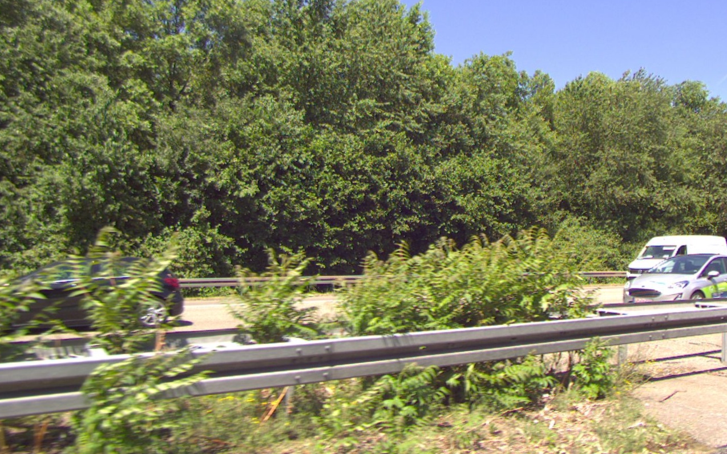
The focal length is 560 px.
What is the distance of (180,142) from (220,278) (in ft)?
73.7

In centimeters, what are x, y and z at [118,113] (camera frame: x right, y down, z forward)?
(-1085, -483, 2565)

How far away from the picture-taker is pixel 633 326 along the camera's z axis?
5749 mm

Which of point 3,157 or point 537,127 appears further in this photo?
point 537,127

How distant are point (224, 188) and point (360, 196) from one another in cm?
677

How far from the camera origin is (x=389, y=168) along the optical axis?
3153 cm

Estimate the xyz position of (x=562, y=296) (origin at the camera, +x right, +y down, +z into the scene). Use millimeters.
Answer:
(2044, 686, 5651)

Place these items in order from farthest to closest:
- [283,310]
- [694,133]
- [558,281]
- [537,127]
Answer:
[694,133], [537,127], [558,281], [283,310]

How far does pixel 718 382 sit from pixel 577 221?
3721 cm

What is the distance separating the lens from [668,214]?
154 ft

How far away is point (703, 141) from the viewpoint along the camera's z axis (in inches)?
1995

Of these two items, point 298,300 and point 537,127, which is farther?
point 537,127

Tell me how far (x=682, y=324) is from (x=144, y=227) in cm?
2321

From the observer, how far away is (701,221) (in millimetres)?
50742

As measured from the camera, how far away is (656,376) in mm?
5954

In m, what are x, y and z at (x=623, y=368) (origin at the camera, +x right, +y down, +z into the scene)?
(2.87, 1.49, 6.02)

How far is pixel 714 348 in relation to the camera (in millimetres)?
7474

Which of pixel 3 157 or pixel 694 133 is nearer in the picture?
pixel 3 157

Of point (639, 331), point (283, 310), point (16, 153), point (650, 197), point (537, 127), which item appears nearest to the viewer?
point (283, 310)

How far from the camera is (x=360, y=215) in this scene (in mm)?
28562

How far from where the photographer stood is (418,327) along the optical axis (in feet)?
14.7

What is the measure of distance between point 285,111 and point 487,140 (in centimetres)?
1556

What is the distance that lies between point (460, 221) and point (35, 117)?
22.4 m
